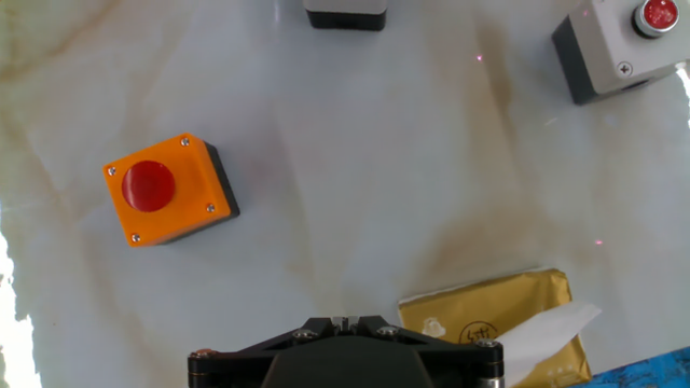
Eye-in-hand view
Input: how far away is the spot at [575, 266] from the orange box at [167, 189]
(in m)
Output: Estimated: 0.354 meters.
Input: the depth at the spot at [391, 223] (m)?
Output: Roughly 0.449 meters.
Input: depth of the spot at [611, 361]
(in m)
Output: The camera is 0.430 meters from the spot at [611, 361].
